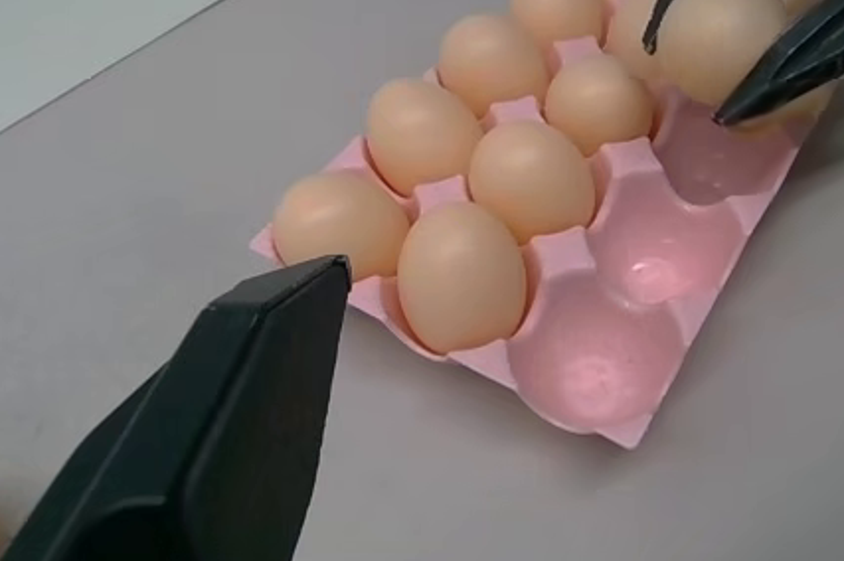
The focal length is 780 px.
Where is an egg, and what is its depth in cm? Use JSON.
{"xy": [461, 265], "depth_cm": 21.7}
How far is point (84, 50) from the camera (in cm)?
36.0
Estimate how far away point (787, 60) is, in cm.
23.0
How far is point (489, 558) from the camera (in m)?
0.203
